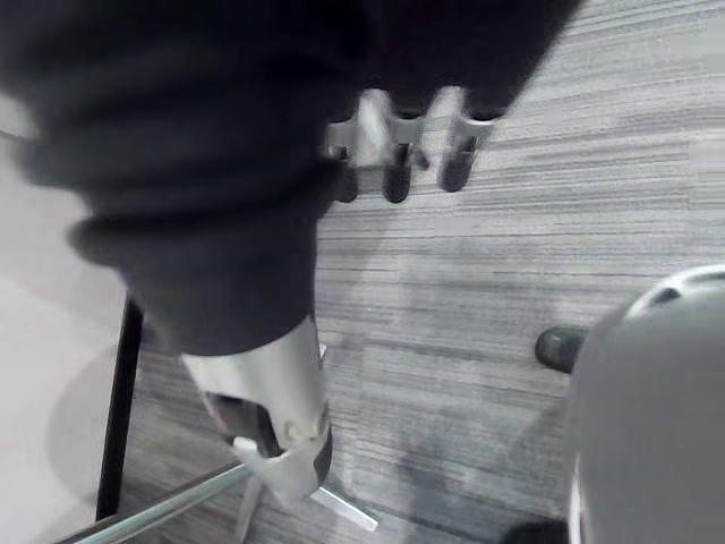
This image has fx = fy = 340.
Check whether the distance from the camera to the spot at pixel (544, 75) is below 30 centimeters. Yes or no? no
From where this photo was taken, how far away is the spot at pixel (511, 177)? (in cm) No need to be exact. approx. 59 centimeters
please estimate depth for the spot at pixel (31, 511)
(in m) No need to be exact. approx. 0.66 meters
